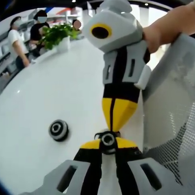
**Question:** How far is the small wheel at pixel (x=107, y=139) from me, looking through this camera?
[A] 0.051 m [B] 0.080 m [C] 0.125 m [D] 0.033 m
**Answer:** [C]

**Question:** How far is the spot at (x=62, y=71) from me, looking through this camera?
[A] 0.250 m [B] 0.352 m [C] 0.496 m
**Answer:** [B]

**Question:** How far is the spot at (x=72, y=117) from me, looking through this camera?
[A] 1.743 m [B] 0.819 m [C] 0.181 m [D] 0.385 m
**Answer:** [C]

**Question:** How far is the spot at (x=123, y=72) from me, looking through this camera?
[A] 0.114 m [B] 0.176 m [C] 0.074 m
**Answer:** [A]

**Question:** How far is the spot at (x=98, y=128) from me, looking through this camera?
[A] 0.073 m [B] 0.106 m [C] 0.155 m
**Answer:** [C]

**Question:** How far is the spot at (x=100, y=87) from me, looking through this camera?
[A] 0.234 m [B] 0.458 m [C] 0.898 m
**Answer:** [A]

